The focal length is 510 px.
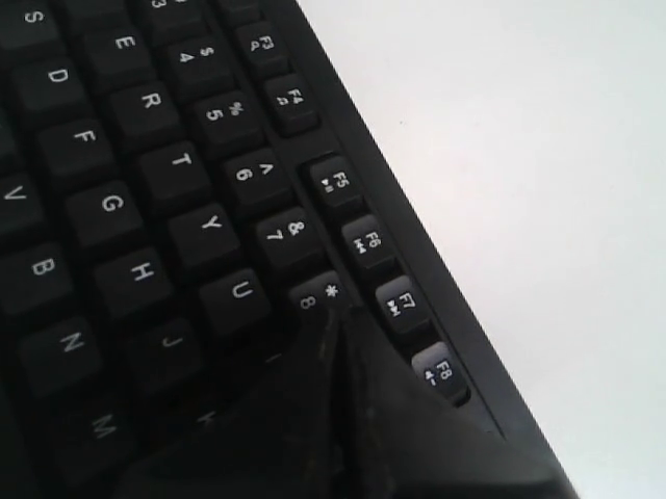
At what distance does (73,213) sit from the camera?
0.121m

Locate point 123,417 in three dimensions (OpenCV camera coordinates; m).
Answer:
(-0.044, 0.040, 0.109)

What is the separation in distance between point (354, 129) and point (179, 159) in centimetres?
5.1

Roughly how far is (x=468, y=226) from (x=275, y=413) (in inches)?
4.76

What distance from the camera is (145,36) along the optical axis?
144mm

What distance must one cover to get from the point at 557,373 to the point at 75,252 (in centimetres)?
14.5

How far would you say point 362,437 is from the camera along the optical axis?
0.065 meters

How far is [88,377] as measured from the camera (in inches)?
4.34

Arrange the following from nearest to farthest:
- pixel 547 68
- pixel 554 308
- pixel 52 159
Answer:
pixel 52 159 → pixel 554 308 → pixel 547 68

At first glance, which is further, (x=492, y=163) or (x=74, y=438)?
(x=492, y=163)

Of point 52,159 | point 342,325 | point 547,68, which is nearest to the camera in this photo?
point 342,325

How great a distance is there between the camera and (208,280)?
4.93 inches

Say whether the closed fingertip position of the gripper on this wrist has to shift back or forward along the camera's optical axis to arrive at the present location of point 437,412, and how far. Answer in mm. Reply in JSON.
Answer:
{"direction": "back", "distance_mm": 48}

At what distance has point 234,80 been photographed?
14.7cm

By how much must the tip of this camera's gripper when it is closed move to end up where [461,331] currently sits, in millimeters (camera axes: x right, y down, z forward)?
(33, -6, 17)

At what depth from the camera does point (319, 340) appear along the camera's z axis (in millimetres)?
97

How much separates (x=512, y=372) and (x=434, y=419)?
10.3 centimetres

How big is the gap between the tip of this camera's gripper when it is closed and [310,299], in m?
0.019

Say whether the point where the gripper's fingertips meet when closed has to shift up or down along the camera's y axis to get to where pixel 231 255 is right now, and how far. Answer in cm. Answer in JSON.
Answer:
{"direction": "up", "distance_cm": 2.7}

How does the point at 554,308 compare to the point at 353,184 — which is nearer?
the point at 353,184

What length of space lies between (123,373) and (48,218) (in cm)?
4.1

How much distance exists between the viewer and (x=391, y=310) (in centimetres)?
13.2

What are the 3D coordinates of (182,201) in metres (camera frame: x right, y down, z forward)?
(-0.038, -0.007, 0.130)

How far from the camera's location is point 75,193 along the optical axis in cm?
12.4

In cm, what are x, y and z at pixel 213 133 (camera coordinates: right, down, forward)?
(-3.2, -2.5, 13.7)

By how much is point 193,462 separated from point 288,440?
12 millimetres

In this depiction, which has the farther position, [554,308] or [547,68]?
[547,68]
